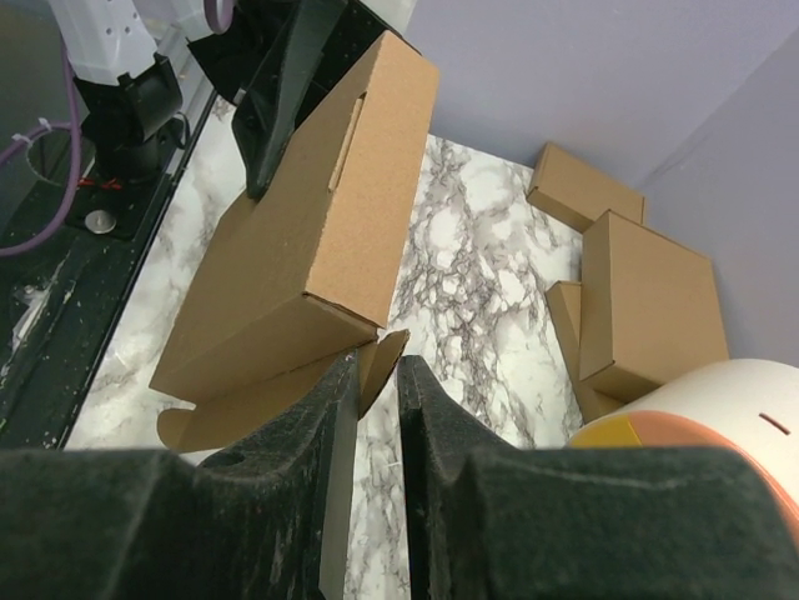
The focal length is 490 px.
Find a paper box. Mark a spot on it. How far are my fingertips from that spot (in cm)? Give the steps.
Where the fingertips would meet: at (379, 362), depth ≈ 14.9 cm
Paper box: at (292, 288), depth ≈ 15.6 cm
Ahead = object depth - fingertip depth = 15.6 - 14.9 = 0.7 cm
Right of the fingertips ≈ -2.8 cm
Down from the fingertips ≈ -2.3 cm
Straight-line distance = sqrt(ahead^2 + right^2 + down^2) = sqrt(0.7^2 + (-2.8)^2 + (-2.3)^2) = 3.7 cm
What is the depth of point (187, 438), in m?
0.279
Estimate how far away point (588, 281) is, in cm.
67.5
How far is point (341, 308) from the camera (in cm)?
15.3
